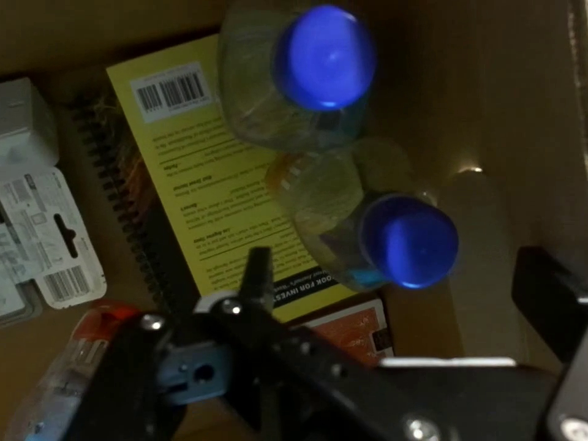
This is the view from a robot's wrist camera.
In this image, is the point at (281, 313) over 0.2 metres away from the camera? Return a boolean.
True
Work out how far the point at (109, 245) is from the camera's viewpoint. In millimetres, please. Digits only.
346
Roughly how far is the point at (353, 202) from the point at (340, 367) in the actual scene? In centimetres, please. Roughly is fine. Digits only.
11
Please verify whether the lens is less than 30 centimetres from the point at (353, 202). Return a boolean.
True
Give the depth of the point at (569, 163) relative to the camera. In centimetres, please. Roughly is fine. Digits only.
12
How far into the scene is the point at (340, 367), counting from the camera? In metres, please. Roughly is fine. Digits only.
0.09
